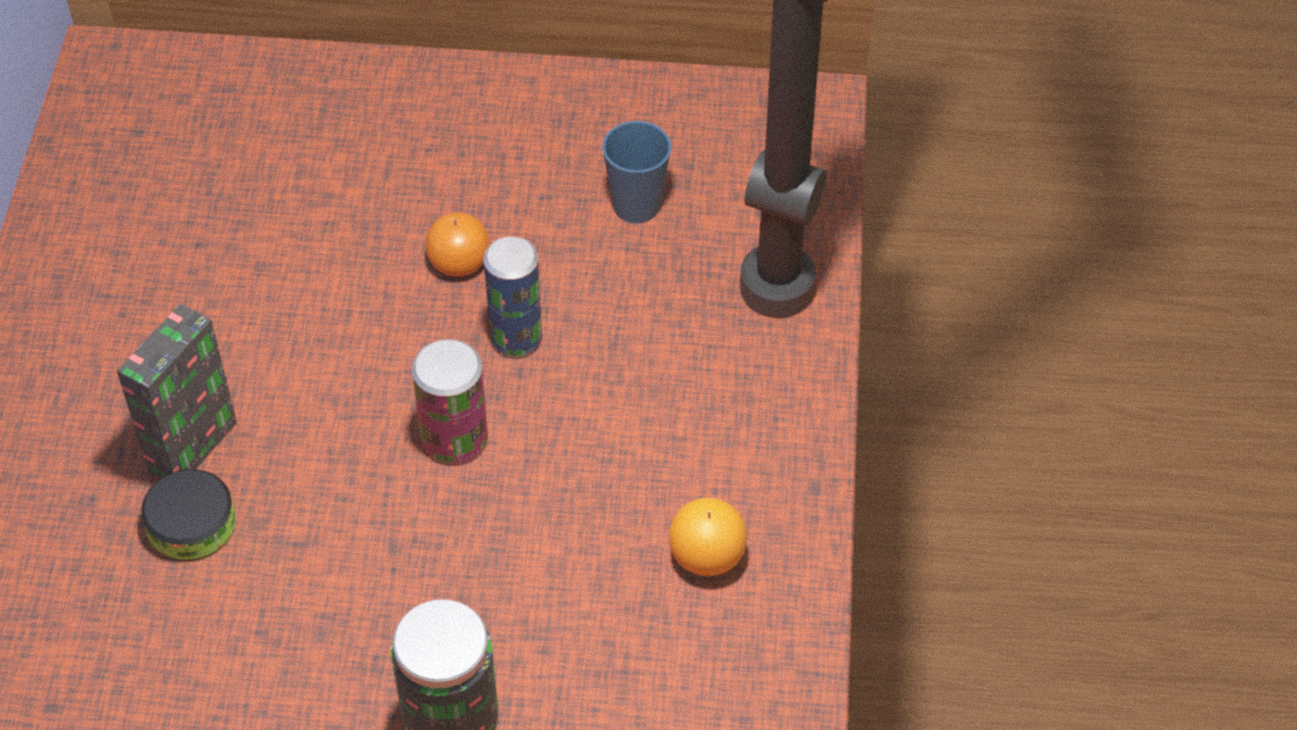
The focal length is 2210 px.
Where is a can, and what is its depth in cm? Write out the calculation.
Pixel: (450, 401)
Endpoints: (416, 405), (484, 397)
Span in pixels = sqrt((484 - 416)^2 + (405 - 397)^2) = 68 px
Actual span: about 6.4 cm
Distance = focal length * actual span / span in pixels = 2210 * 6.4 / 68 = 208.0 cm
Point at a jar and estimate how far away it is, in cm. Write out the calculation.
Pixel: (445, 669)
Endpoints: (394, 671), (493, 661)
Span in pixels = sqrt((493 - 394)^2 + (671 - 661)^2) = 100 px
Actual span: about 8.4 cm
Distance = focal length * actual span / span in pixels = 2210 * 8.4 / 100 = 185.6 cm
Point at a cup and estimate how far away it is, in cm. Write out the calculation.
Pixel: (636, 169)
Endpoints: (636, 121), (636, 222)
Span in pixels = 222 - 121 = 101 px
Actual span: about 10.6 cm
Distance = focal length * actual span / span in pixels = 2210 * 10.6 / 101 = 231.9 cm
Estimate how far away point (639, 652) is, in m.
2.03
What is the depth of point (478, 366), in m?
2.07
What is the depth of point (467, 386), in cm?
206.1
